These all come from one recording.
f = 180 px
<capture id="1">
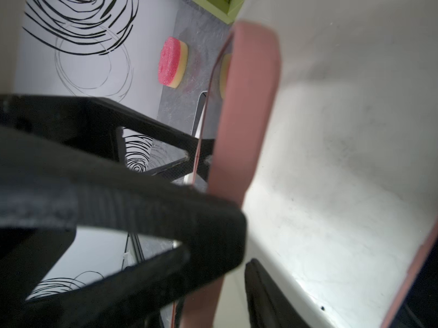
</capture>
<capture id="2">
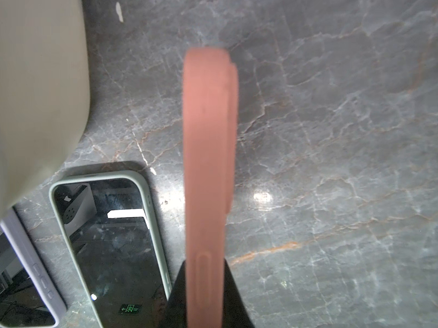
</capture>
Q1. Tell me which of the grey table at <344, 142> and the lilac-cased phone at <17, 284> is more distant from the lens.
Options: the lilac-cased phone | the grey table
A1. the lilac-cased phone

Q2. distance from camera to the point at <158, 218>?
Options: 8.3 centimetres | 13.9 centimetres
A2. 13.9 centimetres

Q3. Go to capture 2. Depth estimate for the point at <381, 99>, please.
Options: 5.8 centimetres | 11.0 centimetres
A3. 11.0 centimetres

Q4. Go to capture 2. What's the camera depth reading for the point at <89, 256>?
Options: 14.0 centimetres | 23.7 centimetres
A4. 14.0 centimetres

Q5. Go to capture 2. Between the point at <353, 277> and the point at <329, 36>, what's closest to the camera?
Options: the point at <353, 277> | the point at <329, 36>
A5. the point at <329, 36>

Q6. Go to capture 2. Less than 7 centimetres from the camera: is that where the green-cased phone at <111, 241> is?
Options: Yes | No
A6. No

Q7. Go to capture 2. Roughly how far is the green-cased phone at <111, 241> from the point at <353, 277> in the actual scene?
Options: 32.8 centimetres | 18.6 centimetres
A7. 18.6 centimetres

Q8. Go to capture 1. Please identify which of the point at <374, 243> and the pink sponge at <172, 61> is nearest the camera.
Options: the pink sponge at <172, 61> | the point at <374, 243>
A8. the point at <374, 243>

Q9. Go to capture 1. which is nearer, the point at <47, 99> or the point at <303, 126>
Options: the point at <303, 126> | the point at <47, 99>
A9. the point at <47, 99>

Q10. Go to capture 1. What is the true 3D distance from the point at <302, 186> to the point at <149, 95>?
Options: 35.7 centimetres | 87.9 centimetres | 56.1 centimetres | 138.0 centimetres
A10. 56.1 centimetres

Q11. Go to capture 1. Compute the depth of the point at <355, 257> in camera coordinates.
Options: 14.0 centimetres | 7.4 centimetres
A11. 14.0 centimetres

